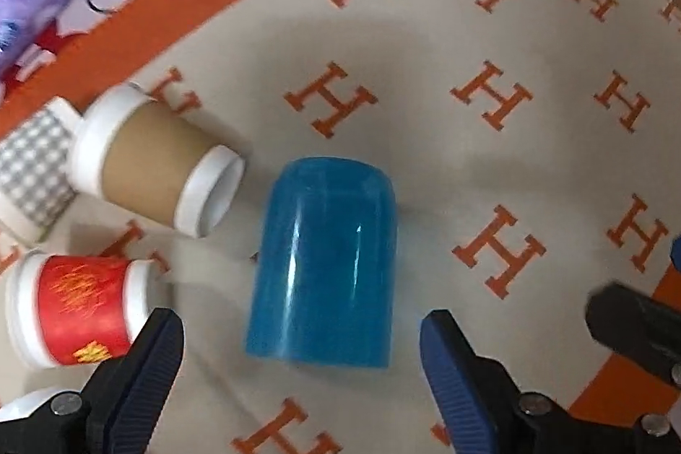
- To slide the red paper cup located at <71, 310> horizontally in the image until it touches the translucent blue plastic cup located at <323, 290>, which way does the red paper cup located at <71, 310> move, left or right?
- Right.
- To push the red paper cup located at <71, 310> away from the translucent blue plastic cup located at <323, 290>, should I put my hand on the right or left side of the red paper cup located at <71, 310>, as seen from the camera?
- Right.
